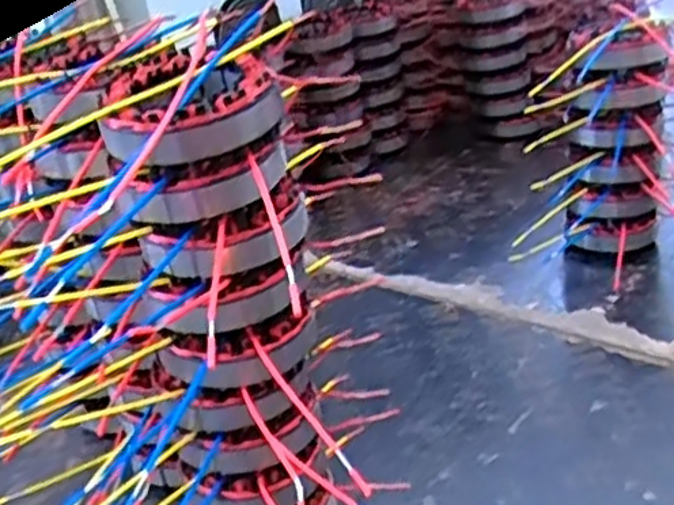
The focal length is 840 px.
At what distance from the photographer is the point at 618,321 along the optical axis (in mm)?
676

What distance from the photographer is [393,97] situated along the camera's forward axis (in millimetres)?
1071

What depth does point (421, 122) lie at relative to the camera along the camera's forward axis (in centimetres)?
113.2

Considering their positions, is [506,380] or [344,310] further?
[344,310]

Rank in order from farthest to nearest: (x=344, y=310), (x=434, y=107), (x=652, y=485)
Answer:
(x=434, y=107) > (x=344, y=310) > (x=652, y=485)

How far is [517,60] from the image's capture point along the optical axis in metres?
1.05

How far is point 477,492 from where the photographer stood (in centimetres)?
53.5

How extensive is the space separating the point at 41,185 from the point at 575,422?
1.254 ft

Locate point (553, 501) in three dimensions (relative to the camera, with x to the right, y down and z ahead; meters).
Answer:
(0.134, 0.154, 0.514)

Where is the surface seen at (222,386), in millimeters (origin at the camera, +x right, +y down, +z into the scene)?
(-61, 71, 450)

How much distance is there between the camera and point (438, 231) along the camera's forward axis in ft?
2.88

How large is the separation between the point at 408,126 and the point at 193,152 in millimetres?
778

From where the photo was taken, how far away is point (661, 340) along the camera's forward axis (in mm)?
645

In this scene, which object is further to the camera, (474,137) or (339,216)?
(474,137)

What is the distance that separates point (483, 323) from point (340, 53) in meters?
0.42

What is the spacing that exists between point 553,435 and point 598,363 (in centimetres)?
8.4

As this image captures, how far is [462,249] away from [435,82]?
0.38 m

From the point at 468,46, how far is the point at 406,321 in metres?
0.45

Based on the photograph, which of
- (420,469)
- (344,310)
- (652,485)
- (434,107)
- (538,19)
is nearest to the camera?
(652,485)

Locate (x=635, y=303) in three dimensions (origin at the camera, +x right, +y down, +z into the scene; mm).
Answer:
(253, 43, 702)

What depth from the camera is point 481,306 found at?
72.4cm

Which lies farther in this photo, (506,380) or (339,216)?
(339,216)

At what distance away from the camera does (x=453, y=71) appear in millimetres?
1108
